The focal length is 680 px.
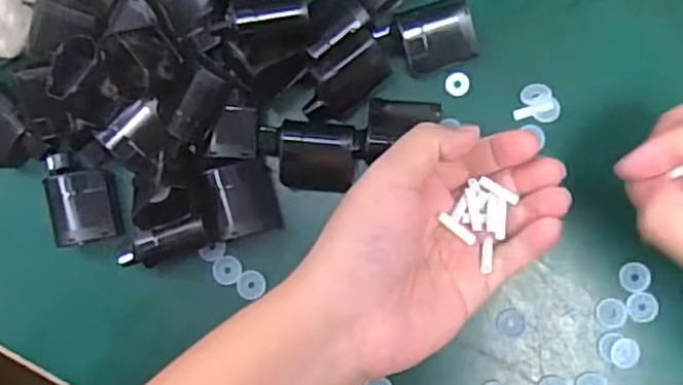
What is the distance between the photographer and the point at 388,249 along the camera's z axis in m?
0.304

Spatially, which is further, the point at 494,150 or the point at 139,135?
the point at 139,135

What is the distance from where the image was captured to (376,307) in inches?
11.97

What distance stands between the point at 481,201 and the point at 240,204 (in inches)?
5.62

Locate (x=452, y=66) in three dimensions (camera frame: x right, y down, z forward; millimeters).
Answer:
(66, -75, 408)

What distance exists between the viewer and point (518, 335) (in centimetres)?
39.3

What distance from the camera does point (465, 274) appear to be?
13.71 inches

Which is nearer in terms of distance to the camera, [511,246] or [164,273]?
[511,246]

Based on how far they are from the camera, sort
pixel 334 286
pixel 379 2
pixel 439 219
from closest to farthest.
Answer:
pixel 334 286
pixel 439 219
pixel 379 2

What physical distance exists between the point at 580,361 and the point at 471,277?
0.317 ft

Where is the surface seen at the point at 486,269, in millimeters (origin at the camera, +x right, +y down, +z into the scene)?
(74, 39, 349)

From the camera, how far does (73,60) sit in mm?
372

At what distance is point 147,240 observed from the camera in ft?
1.289

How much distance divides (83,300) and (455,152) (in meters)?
0.243

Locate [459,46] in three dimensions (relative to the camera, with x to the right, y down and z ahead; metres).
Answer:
(0.068, -0.084, 0.395)

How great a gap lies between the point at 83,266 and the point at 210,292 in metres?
0.080

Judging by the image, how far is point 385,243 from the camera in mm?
303

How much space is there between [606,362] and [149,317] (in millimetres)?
267

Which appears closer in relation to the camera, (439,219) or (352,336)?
(352,336)

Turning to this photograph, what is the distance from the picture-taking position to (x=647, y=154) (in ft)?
0.955

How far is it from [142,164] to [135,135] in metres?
0.018

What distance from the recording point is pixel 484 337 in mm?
394

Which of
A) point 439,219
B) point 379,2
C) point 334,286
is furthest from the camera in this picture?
point 379,2
